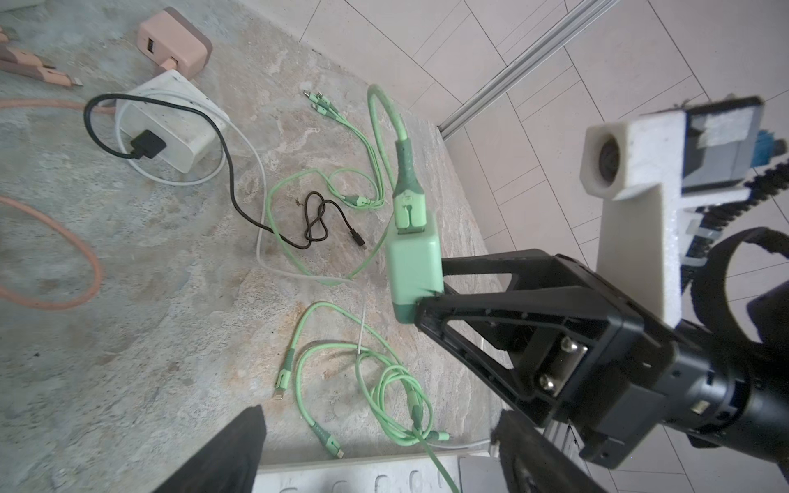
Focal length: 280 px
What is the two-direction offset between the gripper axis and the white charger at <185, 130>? left 15.1 centimeters / up 7.7 centimeters
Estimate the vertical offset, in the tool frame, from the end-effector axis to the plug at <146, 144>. up 6.9 centimeters
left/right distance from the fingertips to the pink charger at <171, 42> left 18.1 centimeters
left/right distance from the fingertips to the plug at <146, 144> left 17.1 centimeters
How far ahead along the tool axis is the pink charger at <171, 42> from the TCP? 24.0 centimeters
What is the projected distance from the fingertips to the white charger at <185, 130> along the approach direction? 17.7 centimeters
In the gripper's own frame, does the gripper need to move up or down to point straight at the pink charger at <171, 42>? up
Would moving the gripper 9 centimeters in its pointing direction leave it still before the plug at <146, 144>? yes
